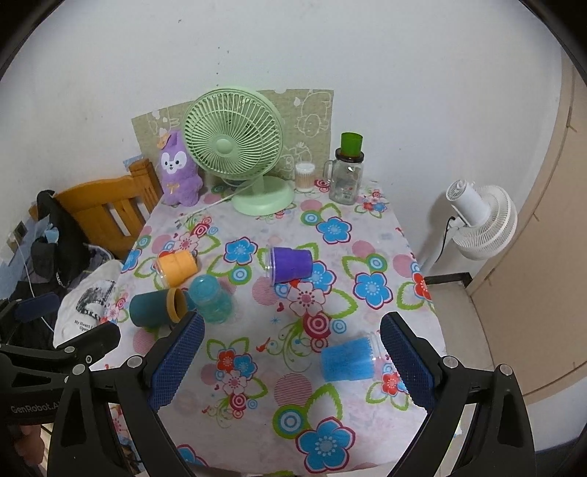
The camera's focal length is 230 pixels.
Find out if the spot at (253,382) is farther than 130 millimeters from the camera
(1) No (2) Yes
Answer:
(2)
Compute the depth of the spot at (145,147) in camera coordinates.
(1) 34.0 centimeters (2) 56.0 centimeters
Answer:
(2)
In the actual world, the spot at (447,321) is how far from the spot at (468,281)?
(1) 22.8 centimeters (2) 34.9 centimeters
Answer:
(2)
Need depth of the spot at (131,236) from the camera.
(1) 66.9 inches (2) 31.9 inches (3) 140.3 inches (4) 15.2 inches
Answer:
(2)
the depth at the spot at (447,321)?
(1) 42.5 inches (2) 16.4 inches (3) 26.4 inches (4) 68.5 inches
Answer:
(1)
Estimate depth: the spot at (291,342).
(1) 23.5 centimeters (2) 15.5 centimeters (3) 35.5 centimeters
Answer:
(3)
